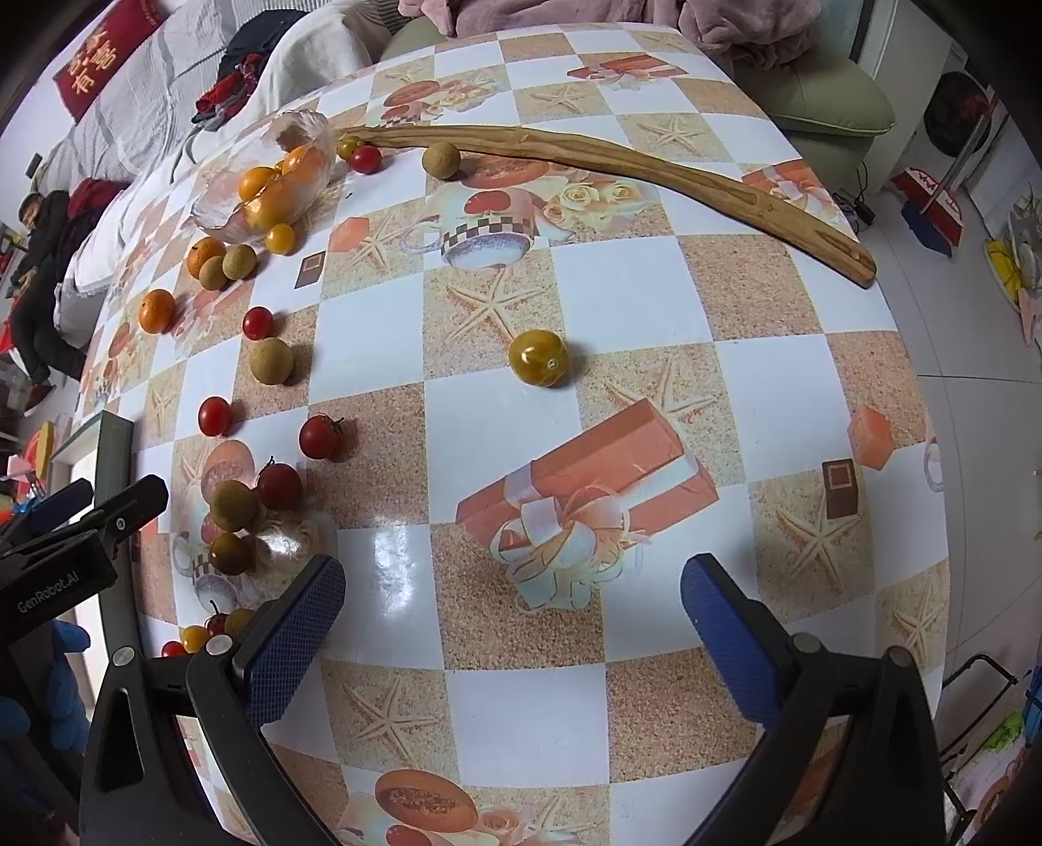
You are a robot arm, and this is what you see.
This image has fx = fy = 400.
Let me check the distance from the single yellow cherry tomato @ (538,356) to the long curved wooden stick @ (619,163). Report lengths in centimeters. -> 13.5 centimeters or so.
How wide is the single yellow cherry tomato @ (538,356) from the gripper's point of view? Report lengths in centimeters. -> Best guess: 2.3 centimeters.
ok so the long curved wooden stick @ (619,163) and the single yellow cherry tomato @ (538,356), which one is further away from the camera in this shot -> The long curved wooden stick lies farther out.
